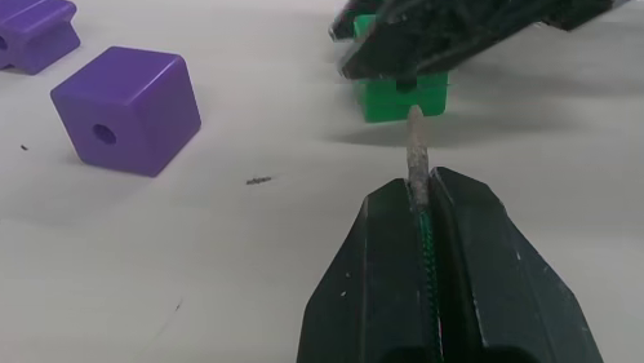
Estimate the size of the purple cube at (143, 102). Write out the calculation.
Physical span ≈ 4.2 cm
Opposite edges: (77, 151), (186, 71)
Span in the image = √((186 − 77)² + (151 − 71)²) = 135 px
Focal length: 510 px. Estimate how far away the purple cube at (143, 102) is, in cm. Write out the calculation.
Distance from the camera = focal length × physical span ÷ span in the image = 510 × 4.2 ÷ 135 = 15.9 cm
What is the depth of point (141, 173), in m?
0.159
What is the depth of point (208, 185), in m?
0.156
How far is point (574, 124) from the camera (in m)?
0.179
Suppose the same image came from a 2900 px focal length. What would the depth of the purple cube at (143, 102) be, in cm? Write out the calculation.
Distance from the camera = focal length × physical span ÷ span in the image = 2900 × 4.2 ÷ 135 = 90.2 cm
